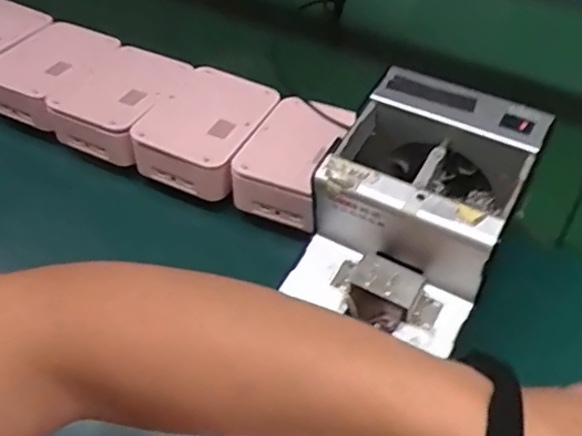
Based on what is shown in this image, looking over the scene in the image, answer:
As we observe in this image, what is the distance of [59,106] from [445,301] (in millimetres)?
394

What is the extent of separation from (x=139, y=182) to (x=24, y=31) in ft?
0.766

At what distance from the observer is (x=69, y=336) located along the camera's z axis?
280mm

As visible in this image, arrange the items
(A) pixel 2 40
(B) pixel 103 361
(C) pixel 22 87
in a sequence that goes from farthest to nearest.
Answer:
(A) pixel 2 40, (C) pixel 22 87, (B) pixel 103 361

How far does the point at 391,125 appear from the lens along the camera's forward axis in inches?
18.05

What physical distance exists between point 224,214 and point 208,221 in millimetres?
22

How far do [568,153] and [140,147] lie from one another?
412 mm

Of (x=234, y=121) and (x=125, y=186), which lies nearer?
(x=234, y=121)

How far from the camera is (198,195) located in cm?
57.6

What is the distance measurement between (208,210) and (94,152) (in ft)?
0.429

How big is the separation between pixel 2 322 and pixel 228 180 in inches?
11.53

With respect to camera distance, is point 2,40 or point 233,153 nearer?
point 233,153

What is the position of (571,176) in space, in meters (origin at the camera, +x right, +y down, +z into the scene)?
(0.269, -0.040, 0.595)

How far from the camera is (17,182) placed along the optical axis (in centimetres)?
71.3

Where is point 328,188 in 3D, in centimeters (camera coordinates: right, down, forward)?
(2.5, -1.9, 40.9)

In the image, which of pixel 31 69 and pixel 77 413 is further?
pixel 31 69

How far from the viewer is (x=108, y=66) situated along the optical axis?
629 millimetres

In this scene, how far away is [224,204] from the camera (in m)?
0.576

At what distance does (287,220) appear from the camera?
21.49 inches

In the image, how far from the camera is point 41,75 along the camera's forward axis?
2.024 ft

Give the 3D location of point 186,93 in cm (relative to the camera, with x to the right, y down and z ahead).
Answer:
(-10.1, -12.1, 60.4)

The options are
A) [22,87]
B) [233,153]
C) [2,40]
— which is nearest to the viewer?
[233,153]

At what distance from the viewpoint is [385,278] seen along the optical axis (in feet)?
1.332
